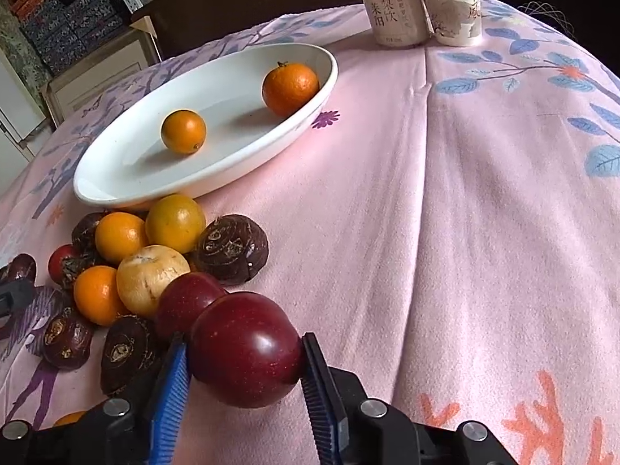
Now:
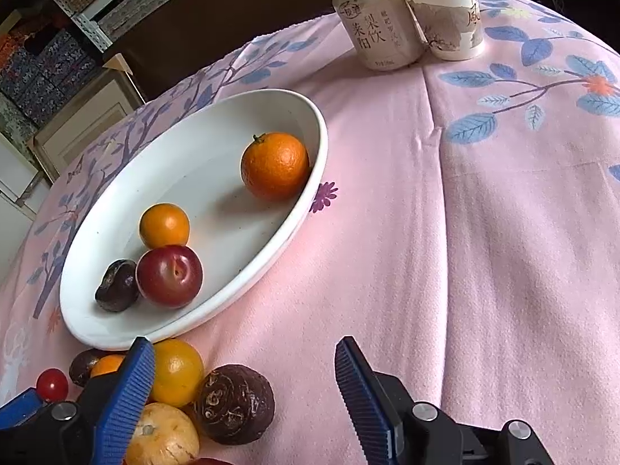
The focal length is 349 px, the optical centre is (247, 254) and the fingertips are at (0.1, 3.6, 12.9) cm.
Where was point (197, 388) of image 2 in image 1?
[199, 236]
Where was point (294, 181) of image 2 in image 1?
[305, 96]
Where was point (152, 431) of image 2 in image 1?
[151, 259]
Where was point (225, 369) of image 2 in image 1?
[228, 217]
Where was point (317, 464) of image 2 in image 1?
[303, 299]
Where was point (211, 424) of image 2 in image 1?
[210, 255]
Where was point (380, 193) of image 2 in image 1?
[375, 117]
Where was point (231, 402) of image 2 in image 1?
[232, 234]
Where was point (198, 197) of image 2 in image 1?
[215, 116]
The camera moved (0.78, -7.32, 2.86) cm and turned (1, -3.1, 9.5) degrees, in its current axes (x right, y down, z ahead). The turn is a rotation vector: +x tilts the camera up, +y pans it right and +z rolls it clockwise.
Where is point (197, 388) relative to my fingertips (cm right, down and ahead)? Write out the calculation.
Same point in image 1: (199, 236)
Lens distortion: small
Without the rotation = (199, 236) rotated by (-1, 3.1, -9.5) degrees = (216, 249)
Parallax in y = 249 - 388 = -139 px
Pixels from centre = 249 - 254 = -5 px
Depth = (focal length · move down - pixels from centre · move ahead) / parallax = (349 · (-7.32) - (-5) · 2.86) / (-139) = (-2554.68 - (-14.3)) / (-139) = -2540.38 / (-139) = 18.3 cm
Right of the camera ≈ -2.8 cm
Down from the camera ≈ 7.4 cm
Offset = (right, down, depth) - fingertips = (-2.8, 7.4, 18.3) - (0.1, 3.6, 12.9) = (-2.9, 3.8, 5.4) cm
Is that point where the fingertips would close? no
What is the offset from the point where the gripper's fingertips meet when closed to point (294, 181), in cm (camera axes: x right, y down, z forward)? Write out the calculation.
Same point in image 1: (305, 96)
Lens distortion: too large to triangulate
Depth ≈ 20.8 cm
Right of the camera ≈ 2.9 cm
Down from the camera ≈ -4.5 cm
Offset = (right, down, depth) - fingertips = (2.9, -4.5, 20.8) - (0.1, 3.6, 12.9) = (2.8, -8.1, 7.9) cm
Is that point where the fingertips would close? no
